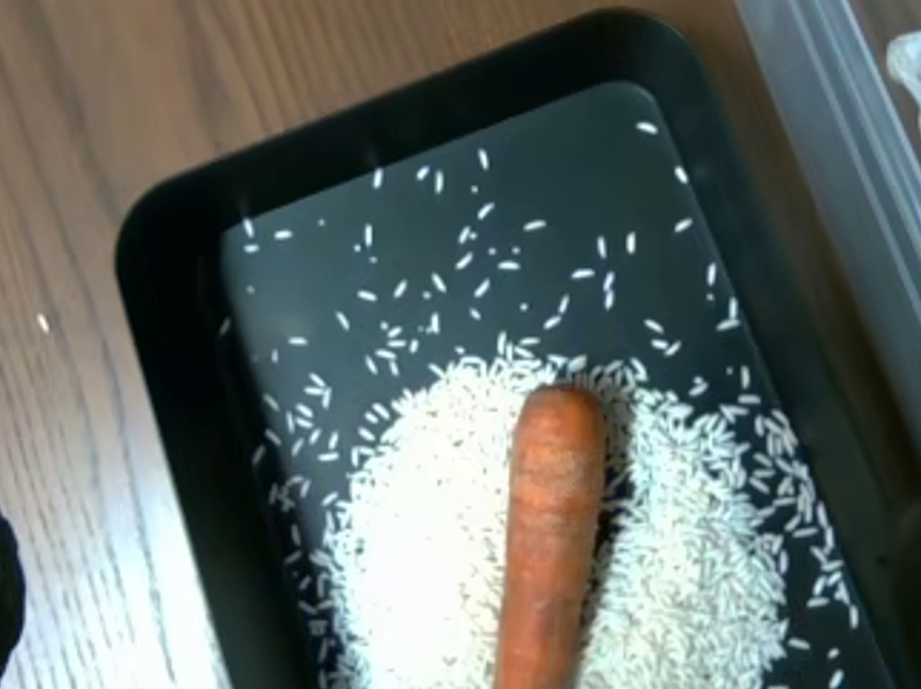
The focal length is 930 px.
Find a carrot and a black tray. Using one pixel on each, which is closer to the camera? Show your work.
Carrot: at (559, 453), depth ≈ 26.6 cm
Black tray: at (584, 107), depth ≈ 30.8 cm
Comparison: 26.6 < 30.8
Closer: carrot
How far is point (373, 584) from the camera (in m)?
0.297
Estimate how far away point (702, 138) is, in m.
0.286
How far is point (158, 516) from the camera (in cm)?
31.6
